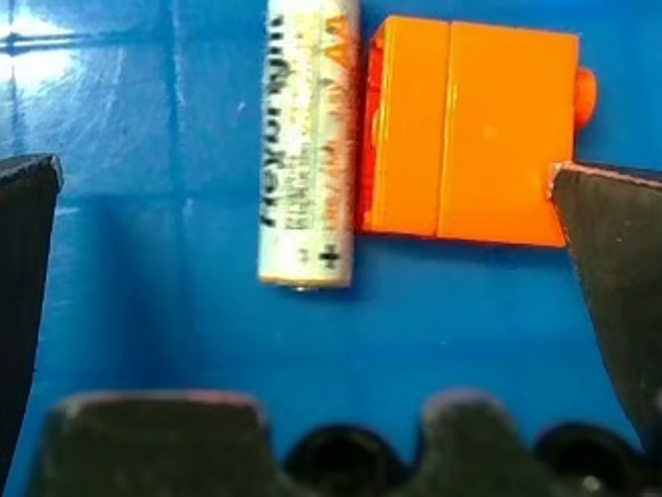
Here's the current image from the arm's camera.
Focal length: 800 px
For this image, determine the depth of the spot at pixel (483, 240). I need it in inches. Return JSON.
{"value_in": 4.4}
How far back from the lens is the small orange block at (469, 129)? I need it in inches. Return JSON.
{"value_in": 4.3}
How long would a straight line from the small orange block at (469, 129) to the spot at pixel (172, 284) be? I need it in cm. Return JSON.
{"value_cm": 4.7}
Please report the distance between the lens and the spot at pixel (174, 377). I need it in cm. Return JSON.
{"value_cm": 11.5}
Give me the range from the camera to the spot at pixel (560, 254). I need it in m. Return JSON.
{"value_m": 0.122}
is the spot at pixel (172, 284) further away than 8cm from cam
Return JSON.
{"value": true}
